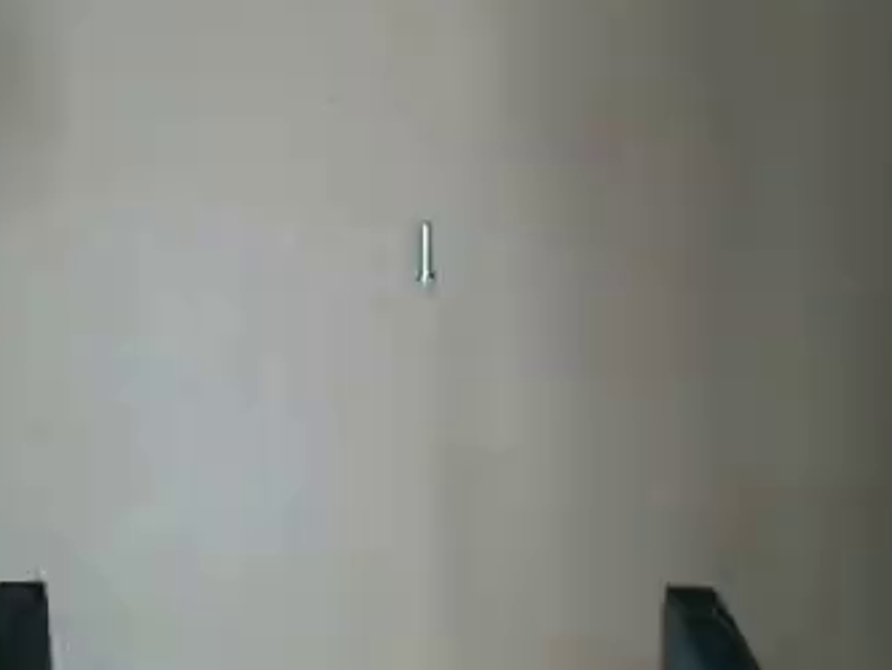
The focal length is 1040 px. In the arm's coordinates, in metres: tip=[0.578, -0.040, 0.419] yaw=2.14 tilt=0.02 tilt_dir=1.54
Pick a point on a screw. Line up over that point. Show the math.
Screw: pixel (427, 255)
Going straight down, the gripper lands at: (405, 252)
Gap right in the image ≈ 0.011 m
Gap up in the image ≈ -0.003 m
Image right, in the arm's axes = (cos(yaw), sin(yaw)) = (cos(2.14), sin(2.14)) = (-0.539, 0.842)
Image up, in the arm's axes = (-sin(yaw), cos(yaw)) = (-0.842, -0.539)
Move = gap right × image right + gap up × image up = 0.011 × (-0.539, 0.842) + (-0.003) × (-0.842, -0.539) = (-0.003, 0.011) m
New position = tip + move = (0.578, -0.040) + (-0.003, 0.011) = (0.575, -0.029) m
Length of the move = √((-0.003)² + 0.011²) = 0.011 m
Lined up to begin with (within 0.02 m)? 0.011 < 0.02, so yes
